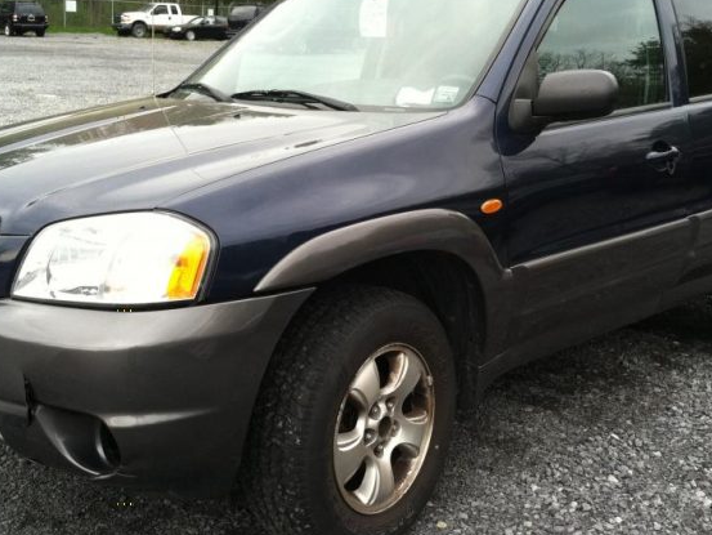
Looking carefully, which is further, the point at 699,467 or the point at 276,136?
the point at 699,467

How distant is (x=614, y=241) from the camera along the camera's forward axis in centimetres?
326

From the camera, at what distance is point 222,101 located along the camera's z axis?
3463mm

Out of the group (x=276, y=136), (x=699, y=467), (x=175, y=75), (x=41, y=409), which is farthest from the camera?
(x=175, y=75)

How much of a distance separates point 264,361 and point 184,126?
103 cm

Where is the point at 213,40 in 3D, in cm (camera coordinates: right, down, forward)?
(-666, -1057, 4215)

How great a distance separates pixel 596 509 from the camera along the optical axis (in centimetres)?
295

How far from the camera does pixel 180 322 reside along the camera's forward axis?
219 centimetres

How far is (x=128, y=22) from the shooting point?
44611 millimetres

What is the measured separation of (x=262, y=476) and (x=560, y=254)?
128 cm

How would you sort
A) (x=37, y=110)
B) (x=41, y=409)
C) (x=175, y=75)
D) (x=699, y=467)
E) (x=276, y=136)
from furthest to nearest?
(x=175, y=75) > (x=37, y=110) > (x=699, y=467) > (x=276, y=136) > (x=41, y=409)

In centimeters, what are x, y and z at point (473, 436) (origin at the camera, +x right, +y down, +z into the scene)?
(44, 64, 344)

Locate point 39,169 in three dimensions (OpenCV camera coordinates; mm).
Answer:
(-905, -280, 2603)

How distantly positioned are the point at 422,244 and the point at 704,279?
1819 mm

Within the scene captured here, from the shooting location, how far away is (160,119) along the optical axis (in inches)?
126

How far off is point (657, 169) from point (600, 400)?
1.01 metres

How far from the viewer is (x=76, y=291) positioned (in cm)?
223

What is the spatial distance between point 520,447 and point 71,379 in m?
1.79

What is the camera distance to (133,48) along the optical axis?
32.9 metres

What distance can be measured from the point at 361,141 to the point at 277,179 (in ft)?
1.13

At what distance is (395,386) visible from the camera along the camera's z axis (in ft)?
8.77

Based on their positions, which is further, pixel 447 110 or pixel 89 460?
pixel 447 110

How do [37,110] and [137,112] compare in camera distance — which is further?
[37,110]
